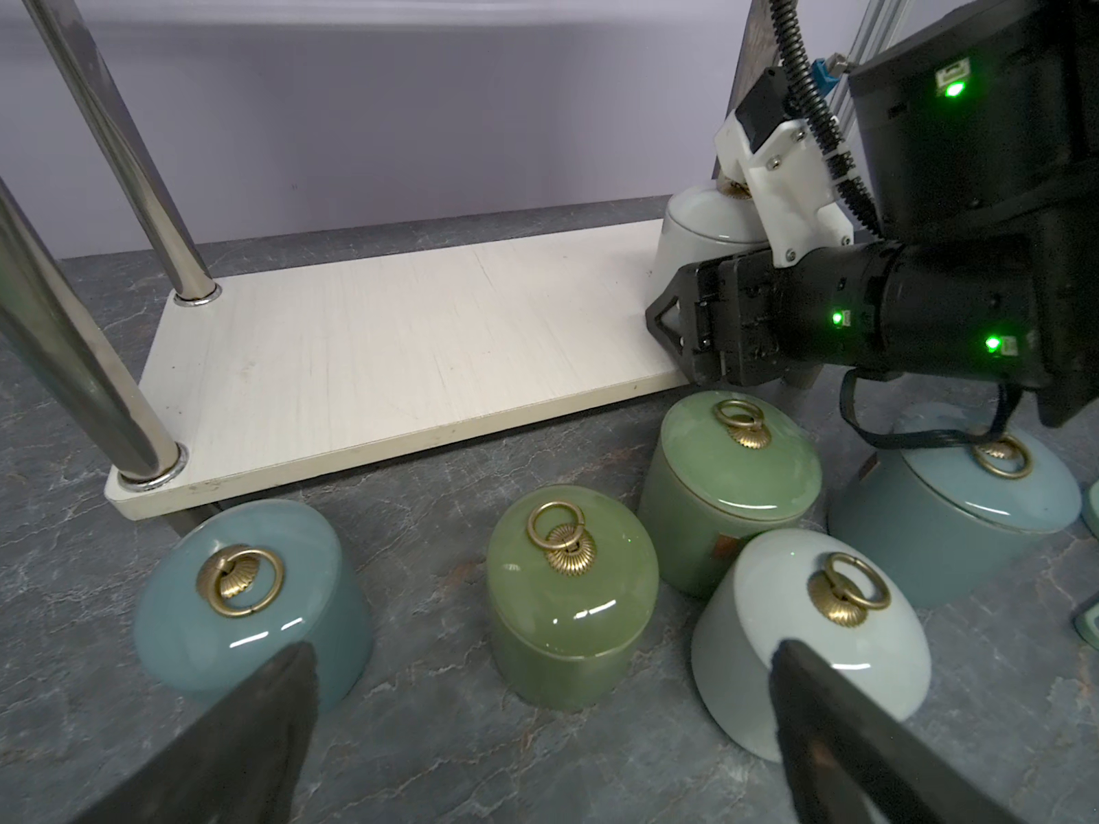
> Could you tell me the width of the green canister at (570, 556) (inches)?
Roughly 2.7 inches.
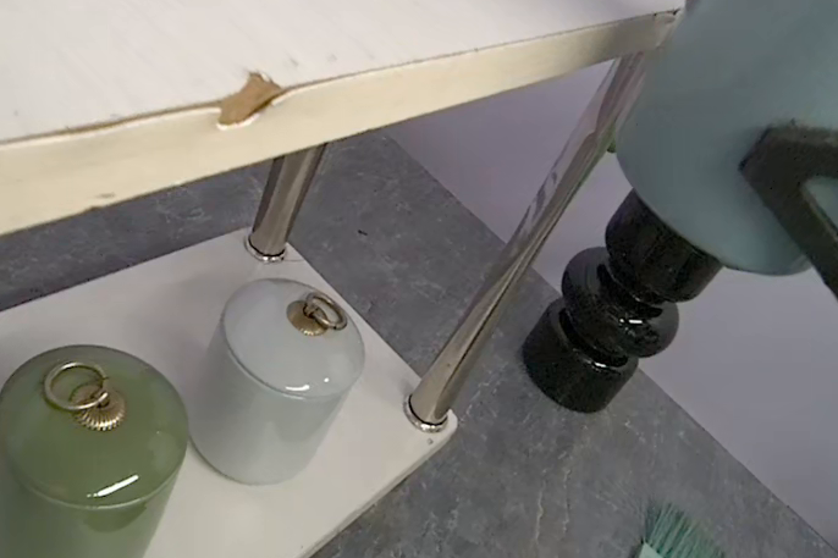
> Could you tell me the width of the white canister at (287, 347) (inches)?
Roughly 2.7 inches.
